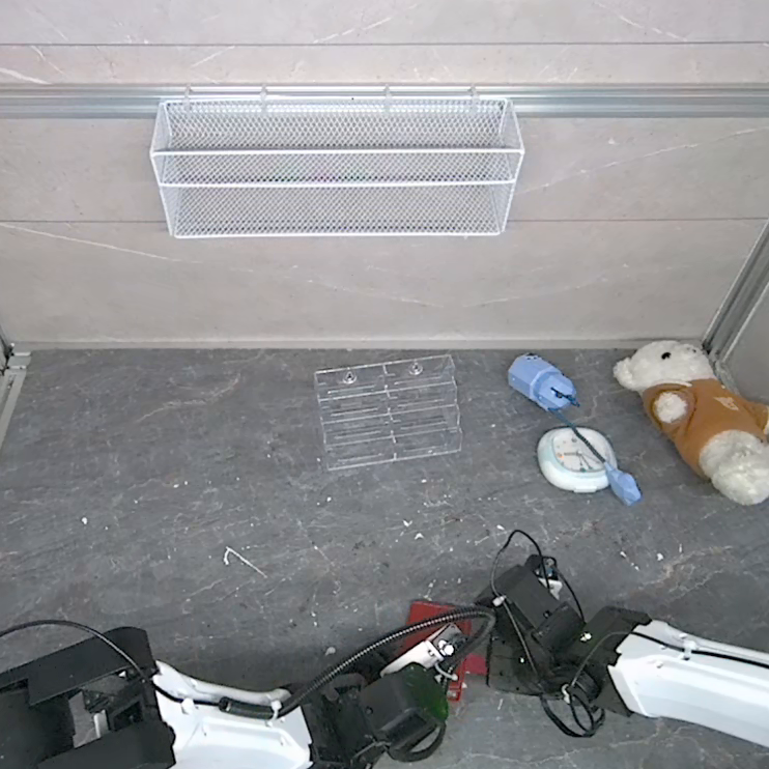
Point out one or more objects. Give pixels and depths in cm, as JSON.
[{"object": "clear acrylic organizer", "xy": [398, 409], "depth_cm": 110.1}, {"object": "white wire mesh basket", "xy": [221, 180], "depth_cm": 95.6}, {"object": "small blue brush", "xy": [623, 483], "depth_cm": 100.8}, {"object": "blue plastic bottle", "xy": [544, 382], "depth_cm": 110.5}, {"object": "white teddy bear brown shirt", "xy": [730, 438], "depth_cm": 100.9}]
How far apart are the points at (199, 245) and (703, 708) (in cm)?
86.2
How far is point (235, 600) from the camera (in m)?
0.95
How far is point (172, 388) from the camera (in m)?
1.19
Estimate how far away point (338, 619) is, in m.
0.94
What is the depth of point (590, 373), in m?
1.20
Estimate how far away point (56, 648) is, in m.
0.92
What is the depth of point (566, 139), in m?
0.99
